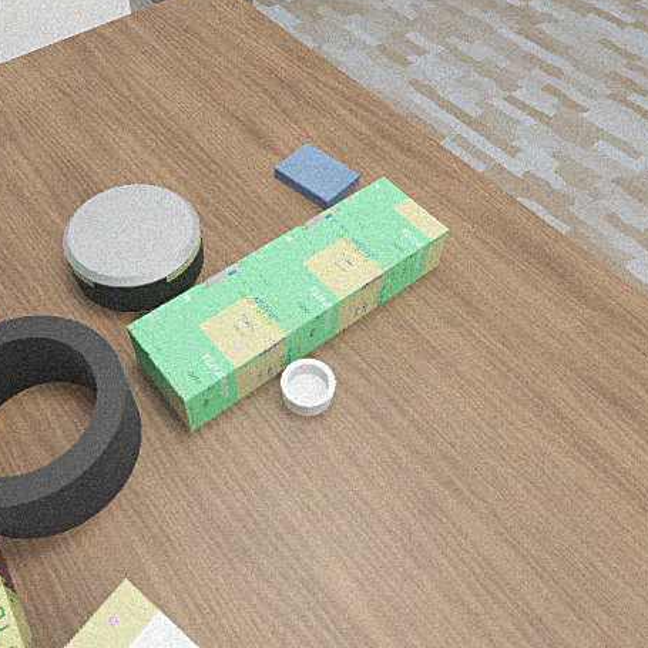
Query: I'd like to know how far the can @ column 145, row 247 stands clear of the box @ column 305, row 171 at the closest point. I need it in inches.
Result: 3.1
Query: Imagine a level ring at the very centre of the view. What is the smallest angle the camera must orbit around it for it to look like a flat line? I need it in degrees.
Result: 56
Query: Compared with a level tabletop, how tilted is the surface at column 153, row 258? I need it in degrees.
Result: 0
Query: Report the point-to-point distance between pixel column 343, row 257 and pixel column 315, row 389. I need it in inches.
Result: 3.2
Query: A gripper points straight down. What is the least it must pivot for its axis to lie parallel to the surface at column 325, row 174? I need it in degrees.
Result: 90
